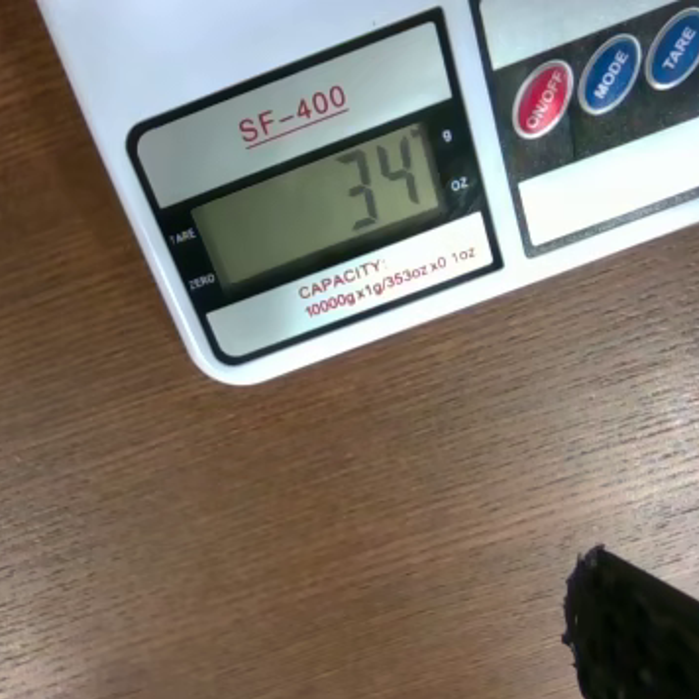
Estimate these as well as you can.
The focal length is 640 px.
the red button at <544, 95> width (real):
1.1 cm
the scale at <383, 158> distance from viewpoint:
13.6 cm
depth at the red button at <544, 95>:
13.3 cm
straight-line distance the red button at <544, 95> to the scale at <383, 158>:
3.6 cm
